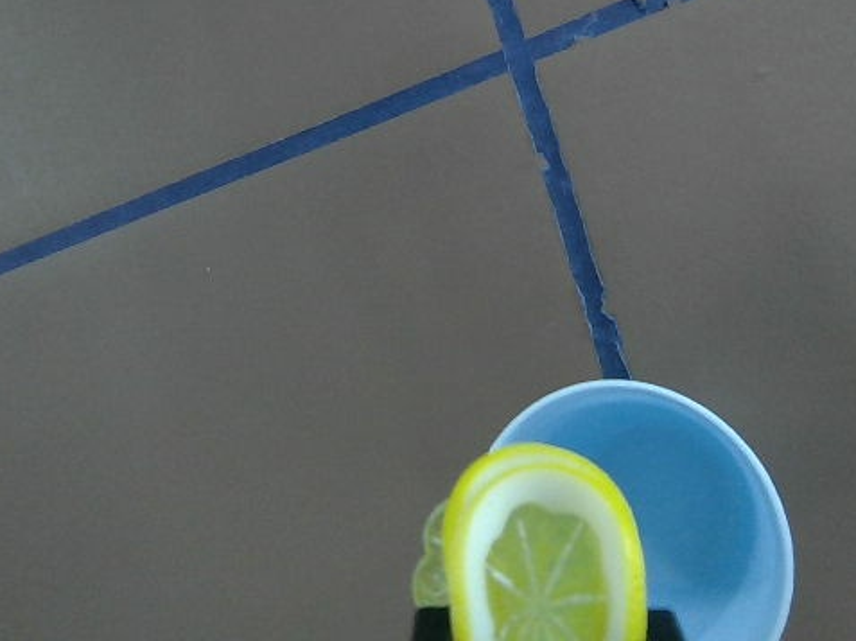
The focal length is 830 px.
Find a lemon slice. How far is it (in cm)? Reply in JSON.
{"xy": [542, 559], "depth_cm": 13.8}
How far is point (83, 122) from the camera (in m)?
0.380
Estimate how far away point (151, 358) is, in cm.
34.5
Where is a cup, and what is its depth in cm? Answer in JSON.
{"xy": [702, 498], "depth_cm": 25.3}
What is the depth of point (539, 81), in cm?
31.5
